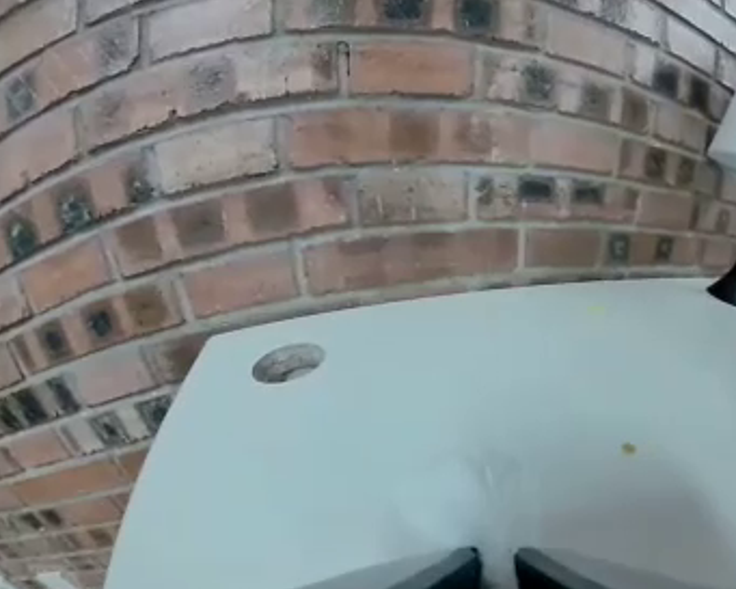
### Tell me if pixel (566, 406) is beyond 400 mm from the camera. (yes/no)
No.

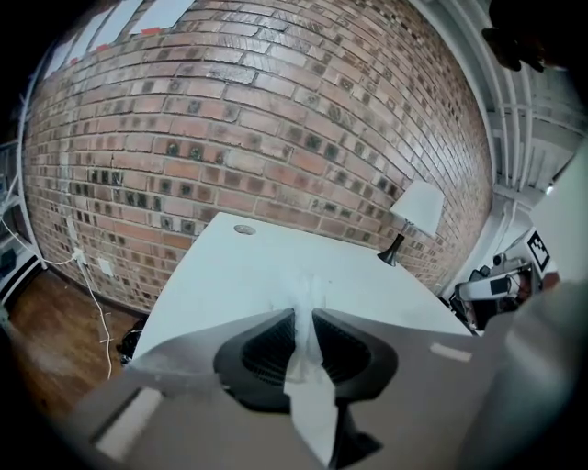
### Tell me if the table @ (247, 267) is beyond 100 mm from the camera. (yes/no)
Yes.

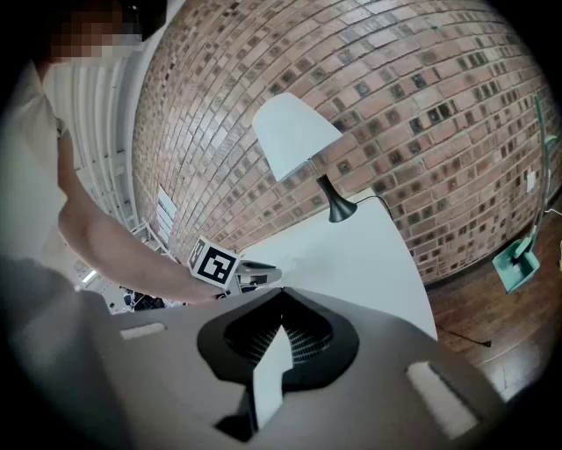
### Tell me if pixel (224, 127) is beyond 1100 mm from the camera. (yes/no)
No.

